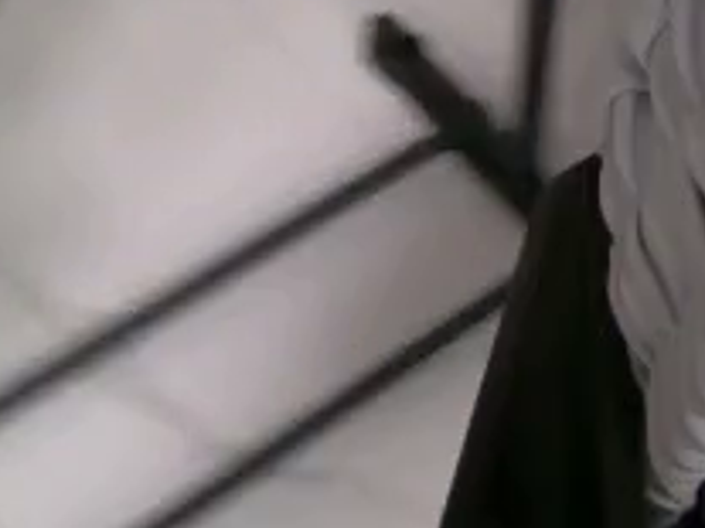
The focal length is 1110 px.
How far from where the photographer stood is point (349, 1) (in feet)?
3.210

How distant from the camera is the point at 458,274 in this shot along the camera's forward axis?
835 millimetres

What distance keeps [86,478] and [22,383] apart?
0.089 m

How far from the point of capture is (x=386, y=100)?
3.016 feet

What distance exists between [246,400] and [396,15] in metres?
0.372

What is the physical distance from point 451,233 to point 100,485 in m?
0.306

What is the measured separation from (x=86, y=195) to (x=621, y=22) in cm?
47.1

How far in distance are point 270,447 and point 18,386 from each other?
18.5cm

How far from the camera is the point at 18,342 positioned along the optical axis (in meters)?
0.837

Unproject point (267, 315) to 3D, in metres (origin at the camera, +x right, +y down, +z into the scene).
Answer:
(-0.058, 0.037, 0.830)

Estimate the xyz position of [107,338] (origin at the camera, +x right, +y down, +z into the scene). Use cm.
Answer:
(-17.0, 5.3, 82.9)

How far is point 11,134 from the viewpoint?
93.5 centimetres

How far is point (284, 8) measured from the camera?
0.980 metres

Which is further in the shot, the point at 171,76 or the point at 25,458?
the point at 171,76

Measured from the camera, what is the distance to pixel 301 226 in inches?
34.04

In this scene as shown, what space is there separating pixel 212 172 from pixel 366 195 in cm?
12.4

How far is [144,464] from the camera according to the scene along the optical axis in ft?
2.568

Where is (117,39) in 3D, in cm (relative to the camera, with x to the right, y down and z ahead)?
(-19.5, -19.3, 97.6)

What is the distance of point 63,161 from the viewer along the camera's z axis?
3.006 ft
